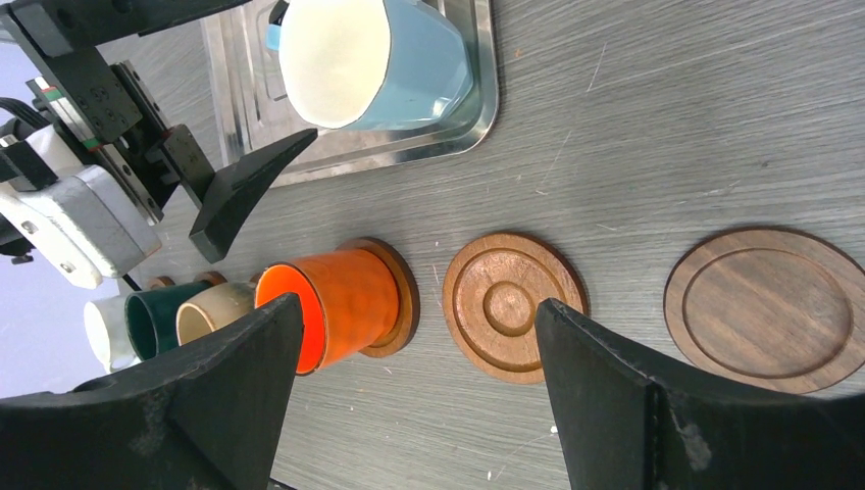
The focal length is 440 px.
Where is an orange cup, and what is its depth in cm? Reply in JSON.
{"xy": [344, 285], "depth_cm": 32.7}
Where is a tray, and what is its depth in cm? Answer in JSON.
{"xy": [256, 116], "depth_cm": 46.6}
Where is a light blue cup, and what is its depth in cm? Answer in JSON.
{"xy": [427, 82], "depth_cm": 25.2}
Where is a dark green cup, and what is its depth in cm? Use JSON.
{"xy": [151, 305], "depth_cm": 49.5}
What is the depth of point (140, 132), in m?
0.263
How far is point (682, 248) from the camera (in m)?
0.249
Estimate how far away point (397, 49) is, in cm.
21.6
